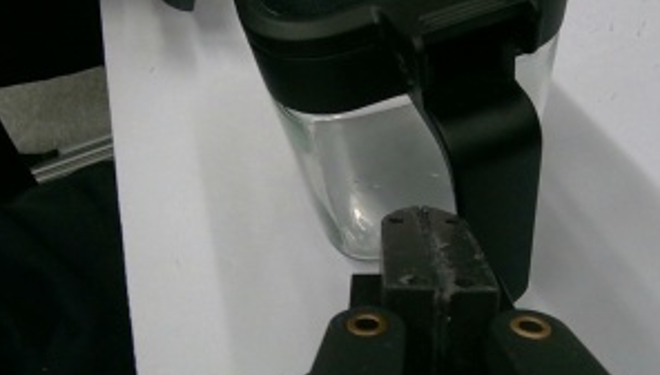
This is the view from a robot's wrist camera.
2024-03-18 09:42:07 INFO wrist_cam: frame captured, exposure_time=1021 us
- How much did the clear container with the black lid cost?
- I can't tell its price from a photo.
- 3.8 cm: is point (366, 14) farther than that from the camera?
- Yes.
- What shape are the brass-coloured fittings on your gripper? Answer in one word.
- Round
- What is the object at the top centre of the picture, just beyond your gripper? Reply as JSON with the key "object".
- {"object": "clear jug with a black lid and handle"}
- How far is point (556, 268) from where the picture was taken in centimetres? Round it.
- It's about 14 cm away.
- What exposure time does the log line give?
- 1021 us
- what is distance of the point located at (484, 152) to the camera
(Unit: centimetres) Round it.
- About 9 cm from the camera.
